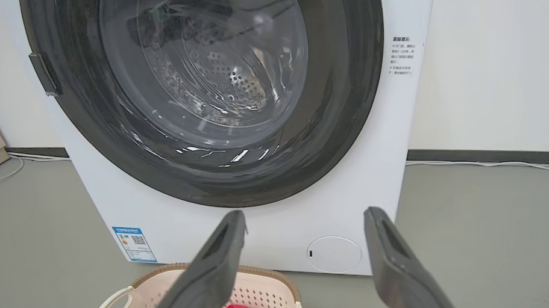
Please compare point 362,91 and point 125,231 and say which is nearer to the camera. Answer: Checking point 362,91 against point 125,231, the one with less depth is point 362,91.
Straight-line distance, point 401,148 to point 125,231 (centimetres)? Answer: In the real scene, point 401,148 and point 125,231 are separated by 63.3 cm, point to point.
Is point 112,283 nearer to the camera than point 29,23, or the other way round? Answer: Weighing point 29,23 against point 112,283 for camera distance, the nearer is point 29,23.
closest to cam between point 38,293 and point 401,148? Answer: Of point 38,293 and point 401,148, nearest the camera position is point 401,148.
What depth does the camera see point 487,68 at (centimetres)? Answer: In camera coordinates, point 487,68 has a depth of 92.3 cm.
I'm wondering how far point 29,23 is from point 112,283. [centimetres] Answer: The Euclidean distance from point 112,283 to point 29,23 measures 58.3 cm.
